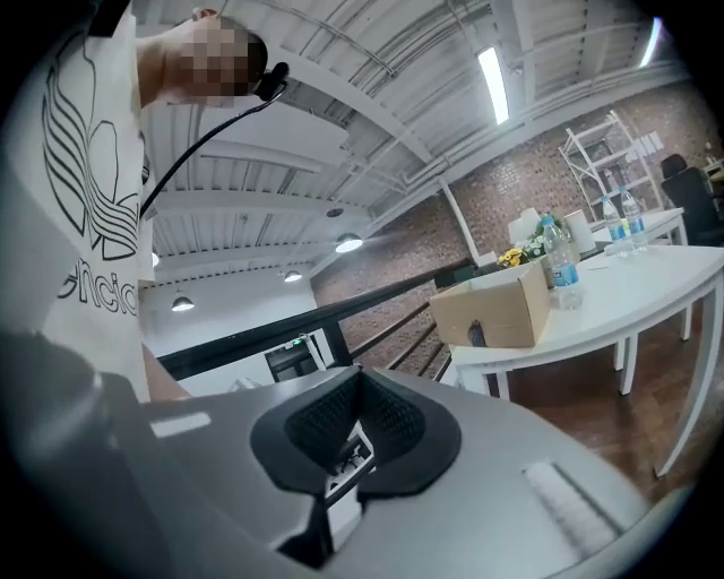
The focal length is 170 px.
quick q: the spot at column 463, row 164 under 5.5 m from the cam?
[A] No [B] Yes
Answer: B
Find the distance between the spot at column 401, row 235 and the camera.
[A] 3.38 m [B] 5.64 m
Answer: A
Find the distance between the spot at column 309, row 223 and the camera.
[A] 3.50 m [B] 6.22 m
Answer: A
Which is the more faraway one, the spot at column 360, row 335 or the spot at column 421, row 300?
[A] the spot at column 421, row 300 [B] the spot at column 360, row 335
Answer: B
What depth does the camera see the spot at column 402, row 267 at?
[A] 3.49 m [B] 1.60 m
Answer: A
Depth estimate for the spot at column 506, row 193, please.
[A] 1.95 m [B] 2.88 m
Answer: A
